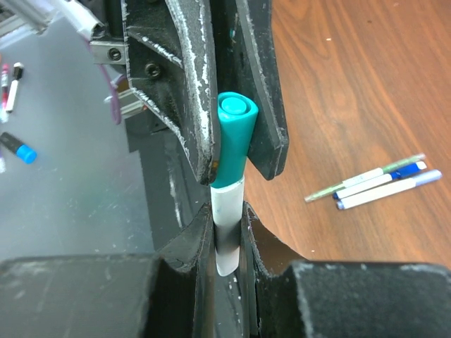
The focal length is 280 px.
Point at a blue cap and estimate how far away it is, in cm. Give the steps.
Position in the image: (24, 153)
Edges: (19, 148), (34, 160)
Span in pixels = sqrt((34 - 19)^2 + (160 - 148)^2) = 19 px
Actual span: about 3.6 cm
Depth = focal length * actual span / span in pixels = 280 * 3.6 / 19 = 53.1 cm
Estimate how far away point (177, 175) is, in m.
0.429
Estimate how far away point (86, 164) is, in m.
0.484
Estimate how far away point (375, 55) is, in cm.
39.0
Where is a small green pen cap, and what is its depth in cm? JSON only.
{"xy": [237, 110], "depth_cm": 7.4}
